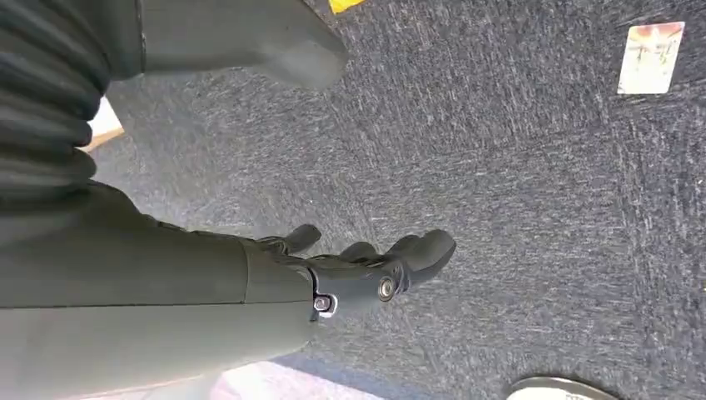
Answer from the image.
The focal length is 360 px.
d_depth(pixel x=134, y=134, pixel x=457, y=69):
765 millimeters
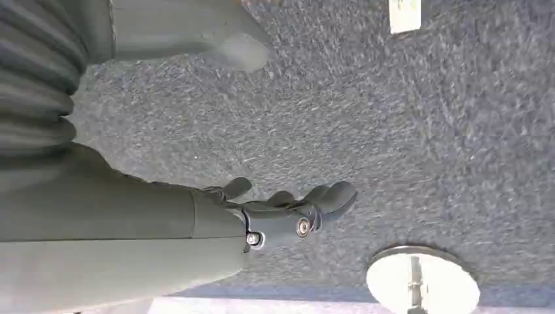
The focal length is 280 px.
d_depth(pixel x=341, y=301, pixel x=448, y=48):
577 millimeters
